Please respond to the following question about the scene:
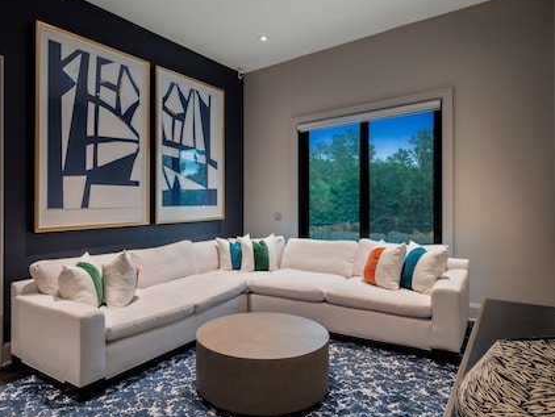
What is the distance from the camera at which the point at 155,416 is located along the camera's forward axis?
2.26 m

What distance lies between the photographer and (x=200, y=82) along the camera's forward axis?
4769 millimetres

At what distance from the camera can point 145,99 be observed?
397cm

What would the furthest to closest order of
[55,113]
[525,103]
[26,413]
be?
[525,103] → [55,113] → [26,413]

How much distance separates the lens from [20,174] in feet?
9.56

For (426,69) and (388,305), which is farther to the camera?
(426,69)

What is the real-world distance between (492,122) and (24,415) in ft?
15.0

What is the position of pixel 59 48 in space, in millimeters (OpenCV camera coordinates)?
(-1914, -1412, 3125)

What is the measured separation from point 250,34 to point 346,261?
2790 mm

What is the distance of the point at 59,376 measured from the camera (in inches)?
96.5

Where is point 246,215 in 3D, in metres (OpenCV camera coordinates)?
(-0.48, 0.09, 5.63)

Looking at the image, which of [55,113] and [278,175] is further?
[278,175]

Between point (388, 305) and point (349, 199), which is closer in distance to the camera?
point (388, 305)

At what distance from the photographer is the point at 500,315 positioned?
263 cm

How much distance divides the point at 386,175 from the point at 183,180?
240 cm

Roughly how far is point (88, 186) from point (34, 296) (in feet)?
3.67

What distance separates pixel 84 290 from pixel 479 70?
13.7 ft

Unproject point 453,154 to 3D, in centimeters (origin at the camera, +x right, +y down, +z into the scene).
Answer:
(178, -56, 424)

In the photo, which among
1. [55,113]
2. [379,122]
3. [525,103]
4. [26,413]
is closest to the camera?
[26,413]

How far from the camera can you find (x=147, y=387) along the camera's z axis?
8.55ft

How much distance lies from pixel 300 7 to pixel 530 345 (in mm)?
3494

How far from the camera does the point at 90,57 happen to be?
3.38 metres

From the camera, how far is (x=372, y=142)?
4.78 meters
